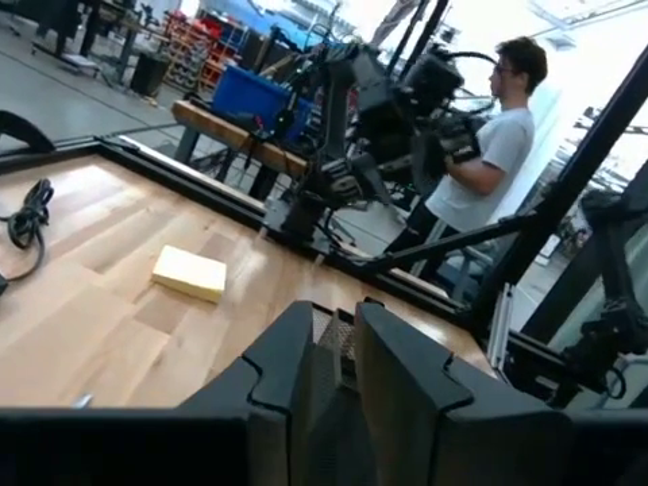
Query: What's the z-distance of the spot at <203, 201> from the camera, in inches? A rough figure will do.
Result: ~29 inches.
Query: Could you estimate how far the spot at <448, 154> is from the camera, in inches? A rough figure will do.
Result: ~20 inches.
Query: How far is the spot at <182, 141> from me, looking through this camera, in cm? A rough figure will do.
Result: ~173 centimetres.
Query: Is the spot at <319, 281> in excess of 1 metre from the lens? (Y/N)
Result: N.
